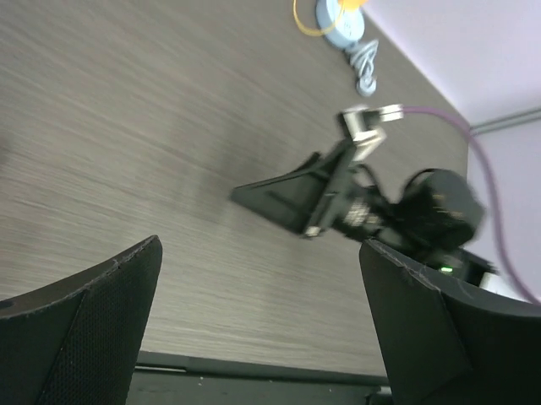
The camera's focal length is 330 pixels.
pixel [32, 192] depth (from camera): 31.4 cm
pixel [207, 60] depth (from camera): 44.8 cm
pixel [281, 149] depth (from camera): 51.1 cm
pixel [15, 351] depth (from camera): 6.0 cm
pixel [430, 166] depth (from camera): 79.5 cm
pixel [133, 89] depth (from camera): 38.2 cm
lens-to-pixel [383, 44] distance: 72.5 cm
